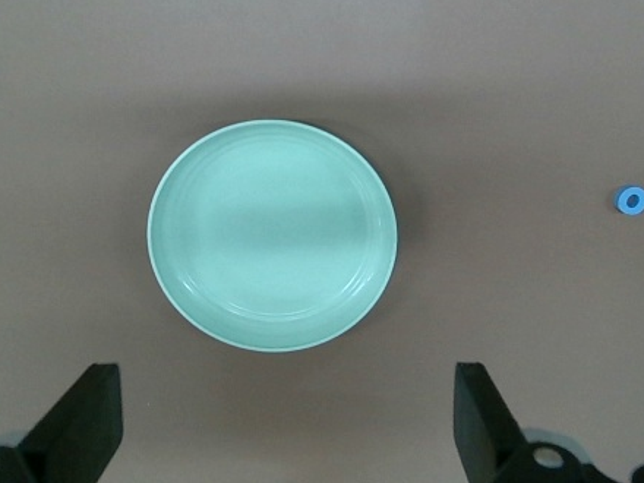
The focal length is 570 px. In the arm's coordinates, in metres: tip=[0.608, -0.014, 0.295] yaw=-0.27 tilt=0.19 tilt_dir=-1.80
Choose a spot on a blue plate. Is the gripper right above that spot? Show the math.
Blue plate: at (272, 234)
Going straight down, the gripper lands at: (308, 138)
Offset right in the image: about -0.032 m
Offset up in the image: about -0.084 m
Image right, in the arm's axes = (cos(yaw), sin(yaw)) = (cos(-0.27), sin(-0.27)) = (0.964, -0.267)
Image up, in the arm's axes = (-sin(yaw), cos(yaw)) = (0.267, 0.964)
Move = offset right * image right + offset up * image up = -0.032 * (0.964, -0.267) + (-0.084) * (0.267, 0.964) = (-0.053, -0.072) m
New position = tip + move = (0.608, -0.014) + (-0.053, -0.072) = (0.555, -0.086) m
Length of the move = sqrt((-0.053)^2 + (-0.072)^2) = 0.089 m
Lined up (within 0.02 m)? 0.089 >= 0.02, so no
